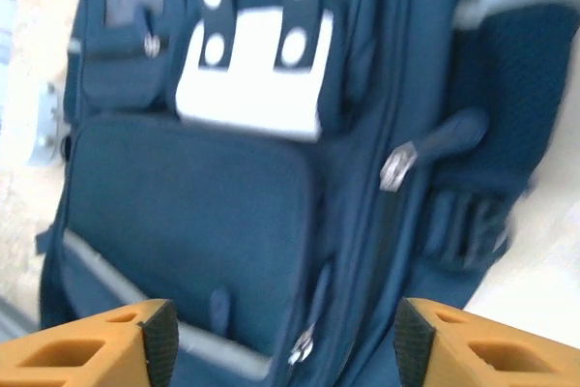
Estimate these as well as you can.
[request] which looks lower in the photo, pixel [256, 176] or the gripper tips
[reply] The gripper tips
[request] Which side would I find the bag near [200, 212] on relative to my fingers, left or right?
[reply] Left
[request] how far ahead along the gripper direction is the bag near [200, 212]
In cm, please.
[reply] 11.2 centimetres
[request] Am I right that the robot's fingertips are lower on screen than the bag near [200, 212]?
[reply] Yes
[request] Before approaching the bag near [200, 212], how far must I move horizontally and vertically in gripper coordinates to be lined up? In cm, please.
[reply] 4.8 centimetres left, 3.9 centimetres down
